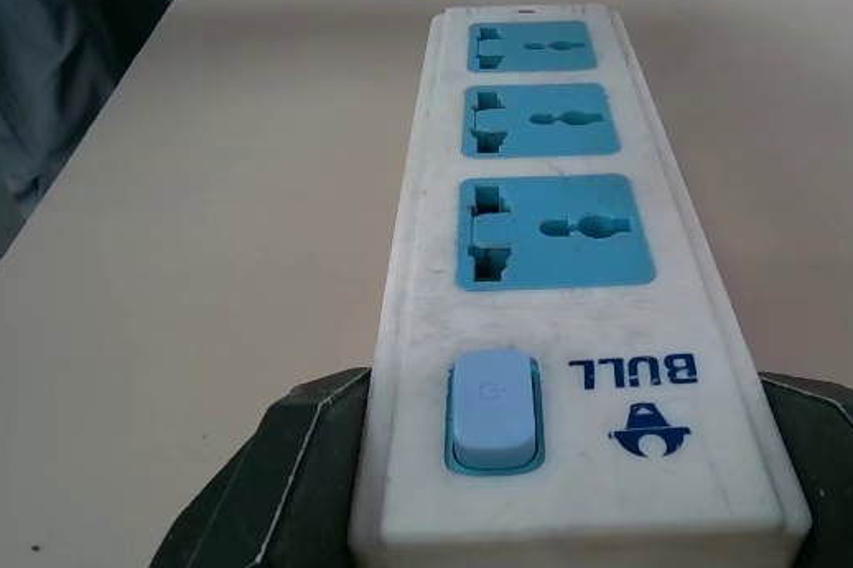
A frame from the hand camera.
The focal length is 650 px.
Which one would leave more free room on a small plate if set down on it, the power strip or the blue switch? the blue switch
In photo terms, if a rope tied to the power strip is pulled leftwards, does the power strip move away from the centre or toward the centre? toward the centre
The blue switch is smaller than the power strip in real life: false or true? true
